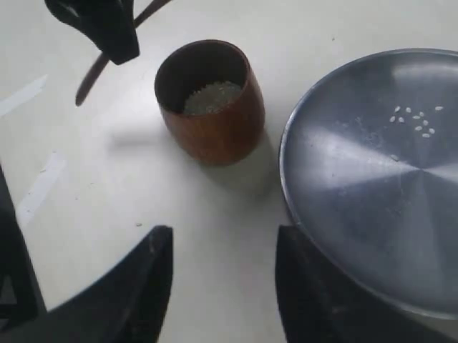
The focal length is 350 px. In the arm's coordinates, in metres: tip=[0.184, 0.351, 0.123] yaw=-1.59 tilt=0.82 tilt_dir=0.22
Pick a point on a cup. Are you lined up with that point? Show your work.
Cup: pixel (218, 137)
Spot straight below the gripper: (269, 286)
Gap right in the image ≈ -0.025 m
Gap up in the image ≈ 0.089 m
Image right, in the arm's axes = (cos(yaw), sin(yaw)) = (cos(-1.59), sin(-1.59)) = (-0.019, -1.000)
Image up, in the arm's axes = (-sin(yaw), cos(yaw)) = (1.000, -0.019)
Move = gap right × image right + gap up × image up = -0.025 × (-0.019, -1.000) + 0.089 × (1.000, -0.019) = (0.089, 0.023) m
New position = tip + move = (0.184, 0.351) + (0.089, 0.023) = (0.273, 0.374) m
Distance to move = √(0.089² + 0.023²) = 0.092 m
Lined up (within 0.02 m)? 0.092 ≥ 0.02, so no
